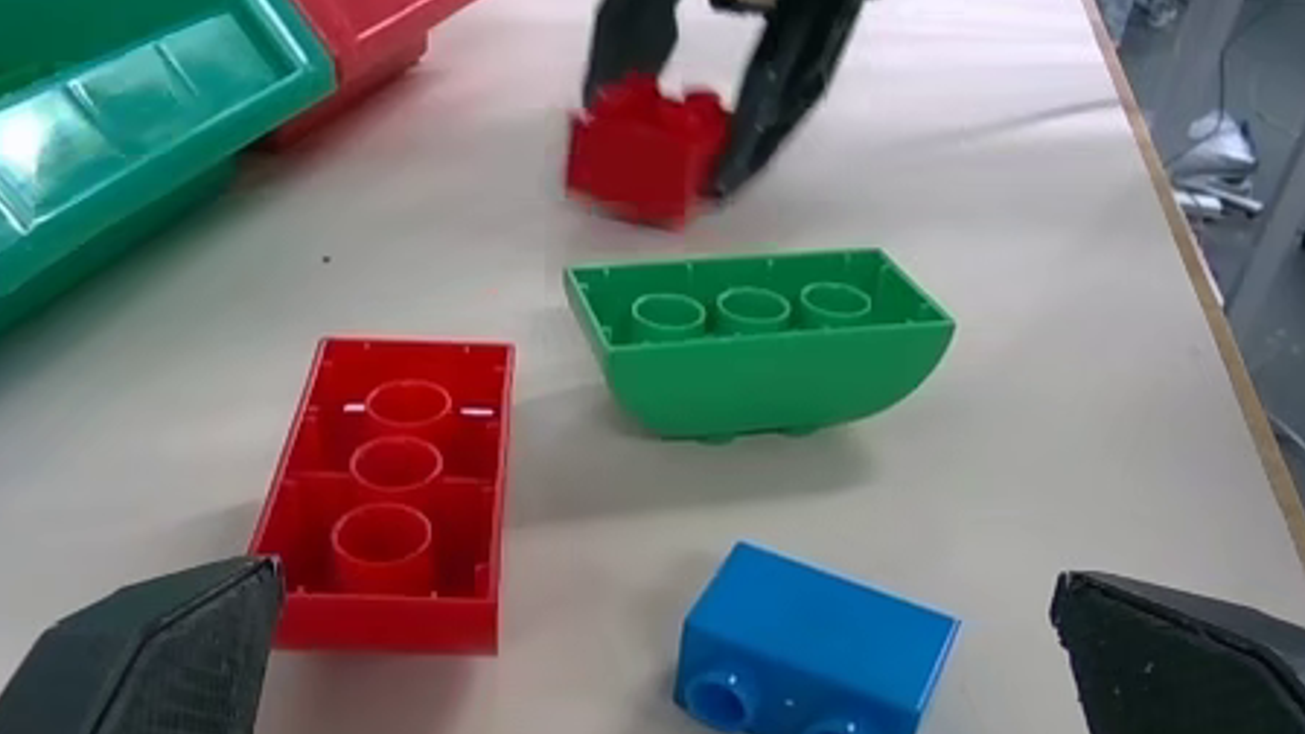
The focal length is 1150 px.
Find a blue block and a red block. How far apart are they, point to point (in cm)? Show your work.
Blue block: pixel (808, 659), depth ~ 14.3 cm
Red block: pixel (380, 519), depth ~ 15.2 cm
Gap across the image ~ 5.8 cm
Depth gap = 15.2 - 14.3 = 0.9 cm
Straight-line distance = sqrt(gap across the image**2 + depth gap**2) = sqrt(5.8**2 + 0.9**2) = 5.9 cm
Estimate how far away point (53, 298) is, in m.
0.240
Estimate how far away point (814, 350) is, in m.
0.194
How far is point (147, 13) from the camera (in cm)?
27.1
